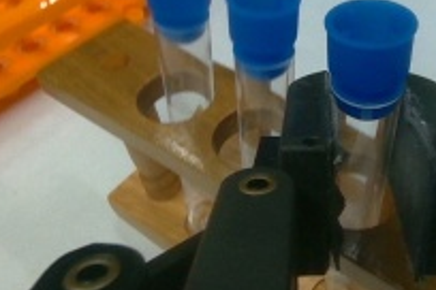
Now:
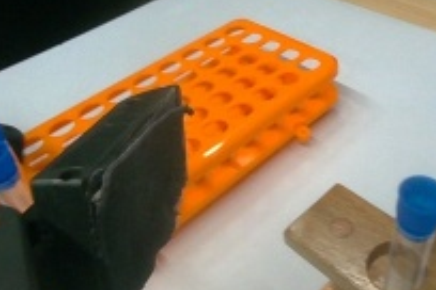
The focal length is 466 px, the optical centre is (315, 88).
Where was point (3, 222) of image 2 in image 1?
on the gripper
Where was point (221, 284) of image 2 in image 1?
[17, 184]
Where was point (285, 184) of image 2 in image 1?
hidden
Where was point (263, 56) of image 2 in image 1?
out of view
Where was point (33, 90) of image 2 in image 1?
out of view
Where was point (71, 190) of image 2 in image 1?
on the gripper
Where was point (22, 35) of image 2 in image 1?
out of view
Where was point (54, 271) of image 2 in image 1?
on the gripper
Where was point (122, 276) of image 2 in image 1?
on the gripper
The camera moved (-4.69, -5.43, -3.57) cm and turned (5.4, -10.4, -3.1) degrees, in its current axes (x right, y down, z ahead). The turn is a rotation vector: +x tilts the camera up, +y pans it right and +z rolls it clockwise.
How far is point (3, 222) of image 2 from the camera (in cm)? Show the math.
Match in image 1: it moves with the camera, so can't triangulate
Estimated depth ≈ 5.9 cm
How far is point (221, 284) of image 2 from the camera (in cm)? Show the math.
Match in image 1: (17, 184)
Lens distortion: small
Corrected for the turn = (17, 184) rotated by (-5.4, 10.4, 3.1) degrees = (115, 207)
Shift in x = 115 − 221 = -106 px
Pixels from centre = 115 − 315 = -200 px
Depth = (focal length × move right − pixels from centre × move ahead) ÷ shift = (466 × (-4.69) − (-200) × (-3.57)) ÷ (-106) = (-2185.54 − 714) ÷ (-106) = -2899.54 ÷ (-106) = 27.4 cm
